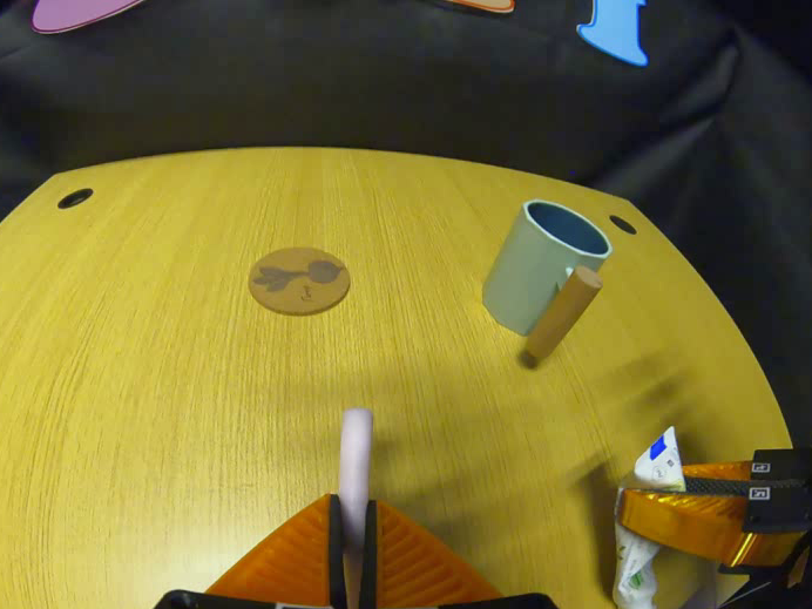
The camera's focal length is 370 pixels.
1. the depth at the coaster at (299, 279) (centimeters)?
about 26 cm
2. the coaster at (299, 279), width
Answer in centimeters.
about 7 cm
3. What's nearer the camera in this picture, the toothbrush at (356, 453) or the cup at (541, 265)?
the toothbrush
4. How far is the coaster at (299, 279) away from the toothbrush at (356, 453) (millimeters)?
about 166 mm
